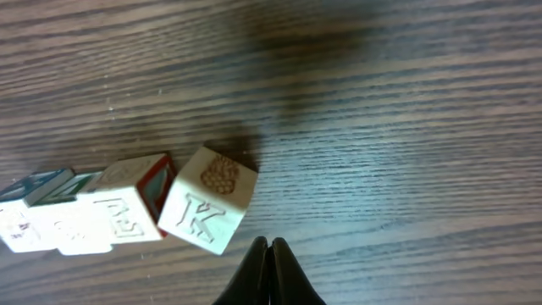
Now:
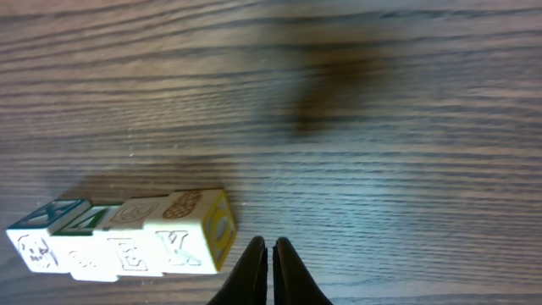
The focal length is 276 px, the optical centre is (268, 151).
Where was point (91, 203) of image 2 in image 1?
[74, 172]
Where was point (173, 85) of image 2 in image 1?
[150, 15]
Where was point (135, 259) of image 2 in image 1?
[128, 223]
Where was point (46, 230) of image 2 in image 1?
[22, 200]
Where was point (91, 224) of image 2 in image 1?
[74, 190]
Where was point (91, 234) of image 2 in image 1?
[74, 199]
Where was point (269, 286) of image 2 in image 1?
hidden
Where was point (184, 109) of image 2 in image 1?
[166, 44]
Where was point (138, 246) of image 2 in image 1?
[130, 206]
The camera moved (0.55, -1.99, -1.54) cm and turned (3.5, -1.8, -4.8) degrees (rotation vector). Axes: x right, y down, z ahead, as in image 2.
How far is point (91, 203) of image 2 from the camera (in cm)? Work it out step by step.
Match in image 1: (74, 172)
Lens distortion: small
With the camera's turn undone = (74, 172) rotated by (-3.5, 1.8, 4.8) degrees = (84, 173)
Parallax in y = 173 - 203 = -30 px
Pixels from centre = 173 - 151 = 22 px
Depth = (focal length * move down - pixels from centre * move ahead) / parallax = (276 * (-1.99) - 22 * (-1.54)) / (-30) = (-549.24 - (-33.88)) / (-30) = -515.36 / (-30) = 17.2 cm
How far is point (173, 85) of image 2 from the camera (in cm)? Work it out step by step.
Match in image 1: (150, 15)
Lens distortion: small
With the camera's turn undone = (150, 15) rotated by (-3.5, 1.8, 4.8) degrees = (174, 28)
Parallax in y = 28 - 85 = -57 px
Pixels from centre = 28 - 151 = -123 px
Depth = (focal length * move down - pixels from centre * move ahead) / parallax = (276 * (-1.99) - (-123) * (-1.54)) / (-57) = (-549.24 - 189.42) / (-57) = -738.66 / (-57) = 13.0 cm
